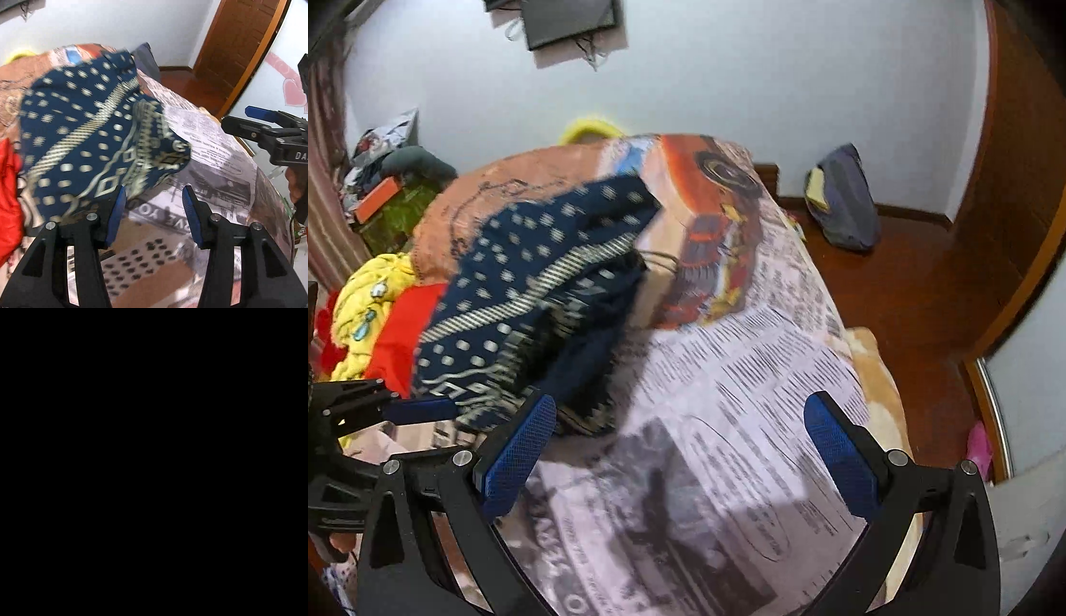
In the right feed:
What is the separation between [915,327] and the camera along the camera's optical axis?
88.3cm

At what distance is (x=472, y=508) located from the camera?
41 mm

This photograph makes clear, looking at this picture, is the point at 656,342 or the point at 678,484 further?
the point at 656,342

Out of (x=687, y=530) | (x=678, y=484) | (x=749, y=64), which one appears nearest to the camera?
(x=687, y=530)

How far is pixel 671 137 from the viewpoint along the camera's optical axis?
586mm

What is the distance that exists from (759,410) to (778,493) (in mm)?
70

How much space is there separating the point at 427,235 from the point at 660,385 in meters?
0.582

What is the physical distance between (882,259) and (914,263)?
0.206 meters

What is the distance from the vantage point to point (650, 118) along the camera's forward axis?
3.628 ft

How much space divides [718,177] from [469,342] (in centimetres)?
50.0

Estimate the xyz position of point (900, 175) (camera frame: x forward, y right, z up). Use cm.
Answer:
(120.7, 119.3, 73.6)

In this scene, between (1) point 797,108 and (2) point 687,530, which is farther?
(1) point 797,108

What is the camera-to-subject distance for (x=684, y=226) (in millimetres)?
441

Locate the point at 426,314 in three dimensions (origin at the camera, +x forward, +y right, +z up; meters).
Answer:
(0.332, -0.409, -0.008)

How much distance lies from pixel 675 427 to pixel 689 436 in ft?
0.046

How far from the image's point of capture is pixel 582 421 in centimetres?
20.7

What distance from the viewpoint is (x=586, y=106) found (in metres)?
1.033

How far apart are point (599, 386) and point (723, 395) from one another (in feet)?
0.329

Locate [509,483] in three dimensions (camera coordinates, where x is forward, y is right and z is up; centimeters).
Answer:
(6.3, -5.1, -5.1)

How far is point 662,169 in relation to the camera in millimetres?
489

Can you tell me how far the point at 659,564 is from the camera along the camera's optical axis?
0.460 ft

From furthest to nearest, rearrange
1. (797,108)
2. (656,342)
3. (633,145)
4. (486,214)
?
(797,108), (633,145), (486,214), (656,342)

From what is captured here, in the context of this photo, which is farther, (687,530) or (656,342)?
(656,342)
